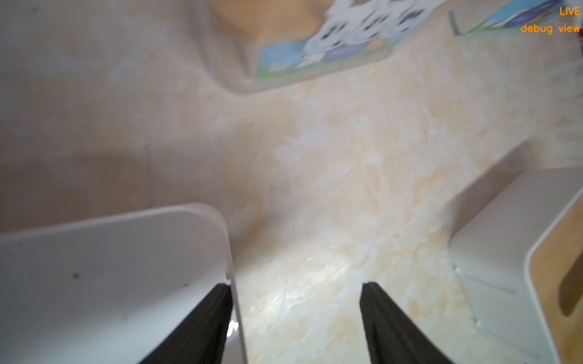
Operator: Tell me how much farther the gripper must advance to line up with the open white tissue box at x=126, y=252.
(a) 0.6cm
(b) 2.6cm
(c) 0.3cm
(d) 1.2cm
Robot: (b) 2.6cm
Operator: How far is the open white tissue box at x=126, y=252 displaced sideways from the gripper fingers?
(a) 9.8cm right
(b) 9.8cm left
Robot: (b) 9.8cm left
